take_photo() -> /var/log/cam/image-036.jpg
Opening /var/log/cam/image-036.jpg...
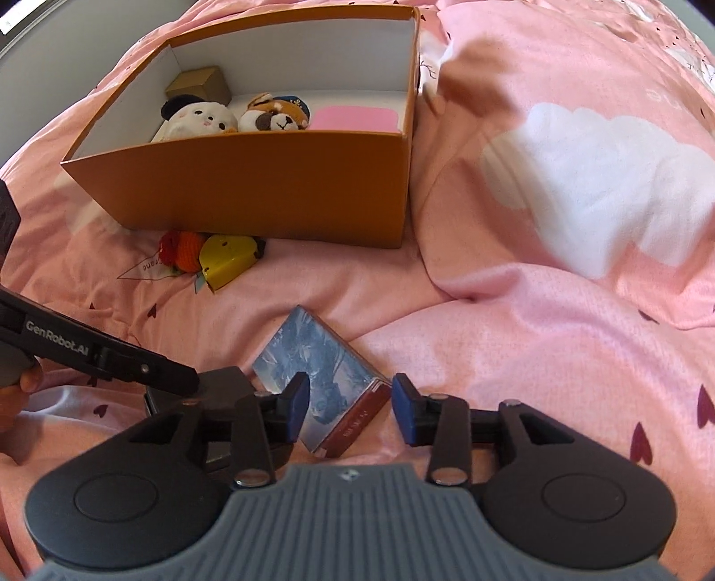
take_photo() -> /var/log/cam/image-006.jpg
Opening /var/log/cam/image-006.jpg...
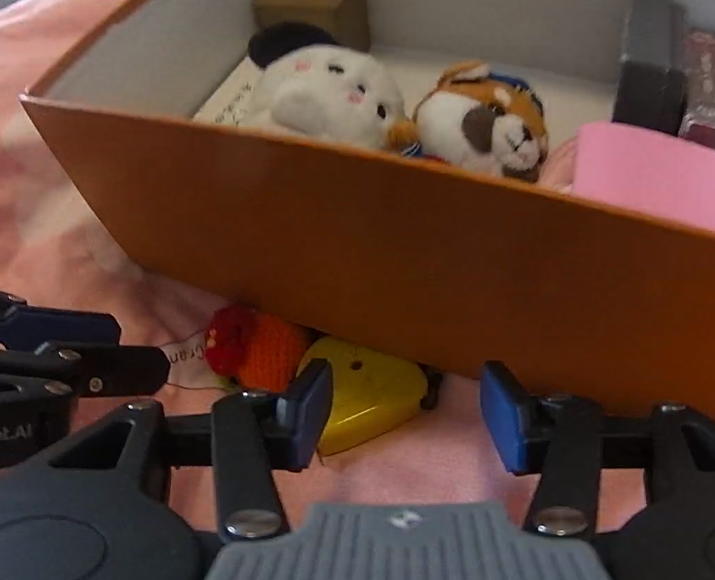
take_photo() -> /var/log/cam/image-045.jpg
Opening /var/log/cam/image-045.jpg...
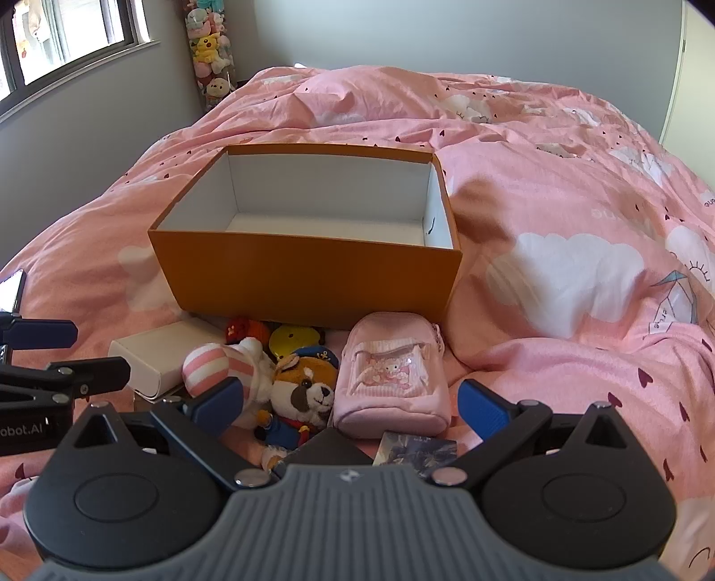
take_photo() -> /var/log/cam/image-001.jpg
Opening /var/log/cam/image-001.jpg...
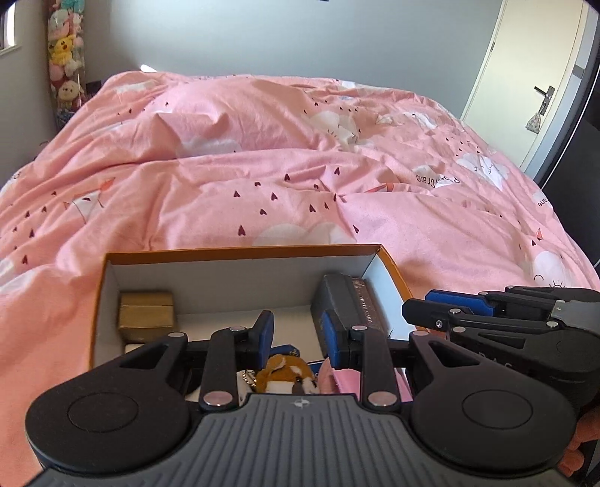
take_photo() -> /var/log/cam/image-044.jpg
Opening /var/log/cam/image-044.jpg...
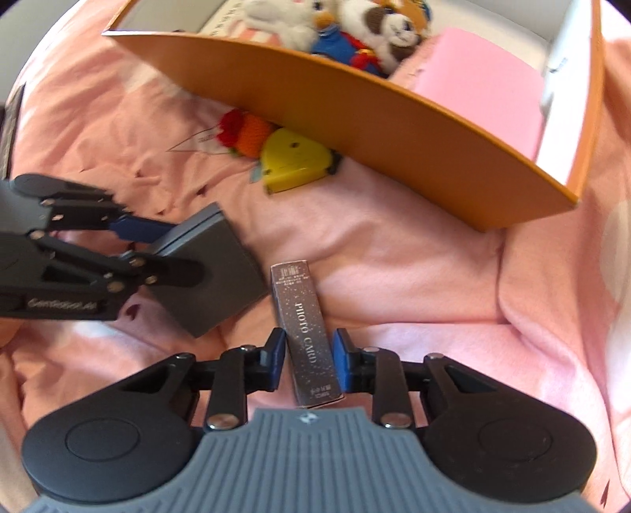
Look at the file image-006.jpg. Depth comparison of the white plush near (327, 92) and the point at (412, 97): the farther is the point at (412, 97).
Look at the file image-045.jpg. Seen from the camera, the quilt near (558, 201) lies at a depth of 13 in.
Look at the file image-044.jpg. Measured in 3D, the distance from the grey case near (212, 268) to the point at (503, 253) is 8 in.
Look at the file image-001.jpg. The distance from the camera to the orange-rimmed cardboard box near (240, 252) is 11 in.
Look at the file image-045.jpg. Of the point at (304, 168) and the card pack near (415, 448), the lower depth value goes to the card pack near (415, 448).
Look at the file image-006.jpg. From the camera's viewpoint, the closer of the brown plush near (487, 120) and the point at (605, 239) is the point at (605, 239).
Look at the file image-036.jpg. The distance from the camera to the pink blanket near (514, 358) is 6 in.
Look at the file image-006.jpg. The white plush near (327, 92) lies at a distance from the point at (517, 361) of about 5 in.
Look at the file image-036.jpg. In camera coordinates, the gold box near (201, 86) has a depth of 12 in.
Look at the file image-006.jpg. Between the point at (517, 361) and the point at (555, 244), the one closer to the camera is the point at (555, 244).
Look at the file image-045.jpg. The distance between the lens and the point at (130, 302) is 14 in.
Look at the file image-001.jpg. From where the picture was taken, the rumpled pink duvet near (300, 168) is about 20 in away.
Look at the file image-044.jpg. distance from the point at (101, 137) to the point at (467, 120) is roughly 13 in
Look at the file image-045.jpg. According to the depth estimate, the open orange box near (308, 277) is 12 in from the camera.
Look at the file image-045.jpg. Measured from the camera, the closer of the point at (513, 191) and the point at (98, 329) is the point at (98, 329).
